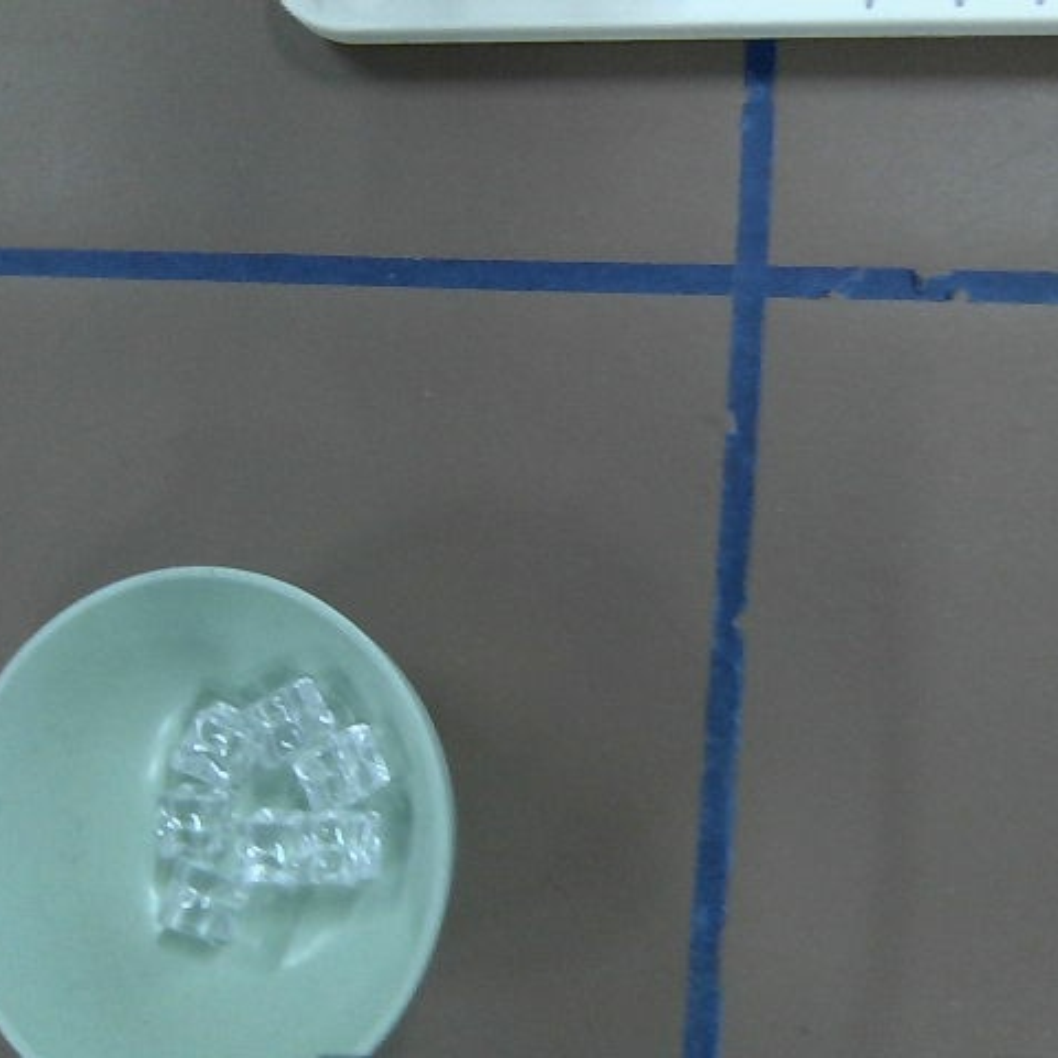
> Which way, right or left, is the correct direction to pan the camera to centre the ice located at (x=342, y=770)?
left
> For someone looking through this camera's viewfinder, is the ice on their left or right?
left
